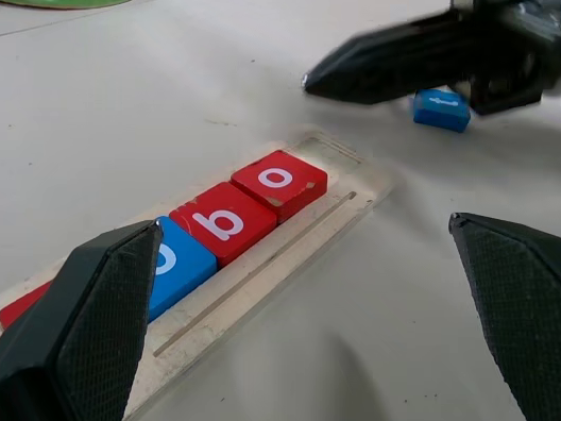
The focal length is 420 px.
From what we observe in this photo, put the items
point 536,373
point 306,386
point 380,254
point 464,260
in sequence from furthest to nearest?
point 380,254
point 306,386
point 464,260
point 536,373

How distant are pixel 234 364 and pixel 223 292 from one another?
2.3cm

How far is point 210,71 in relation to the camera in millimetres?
263

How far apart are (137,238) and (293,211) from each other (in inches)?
3.50

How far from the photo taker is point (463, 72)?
18.0cm

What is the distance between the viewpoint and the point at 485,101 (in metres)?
0.185

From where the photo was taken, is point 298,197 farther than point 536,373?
Yes

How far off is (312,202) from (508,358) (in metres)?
0.106

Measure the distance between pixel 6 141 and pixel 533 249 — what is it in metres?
0.210

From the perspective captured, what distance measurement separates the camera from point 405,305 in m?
0.148

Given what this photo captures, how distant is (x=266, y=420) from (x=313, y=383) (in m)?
0.018

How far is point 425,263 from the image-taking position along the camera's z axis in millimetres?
164

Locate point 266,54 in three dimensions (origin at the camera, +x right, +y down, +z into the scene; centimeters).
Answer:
(-1.0, -10.9, 29.0)

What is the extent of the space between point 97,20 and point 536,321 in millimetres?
336

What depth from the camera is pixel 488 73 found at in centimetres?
18.0

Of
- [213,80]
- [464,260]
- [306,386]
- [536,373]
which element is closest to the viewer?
[536,373]

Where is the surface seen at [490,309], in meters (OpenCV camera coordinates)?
(0.044, 0.021, 0.088)

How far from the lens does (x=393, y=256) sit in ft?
0.542

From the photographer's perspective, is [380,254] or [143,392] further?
[380,254]

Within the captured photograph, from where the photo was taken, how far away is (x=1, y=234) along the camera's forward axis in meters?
0.146

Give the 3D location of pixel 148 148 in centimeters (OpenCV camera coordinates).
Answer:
(-6.3, -3.0, 19.8)

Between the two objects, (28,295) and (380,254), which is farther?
(380,254)

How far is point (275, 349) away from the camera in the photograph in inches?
5.10
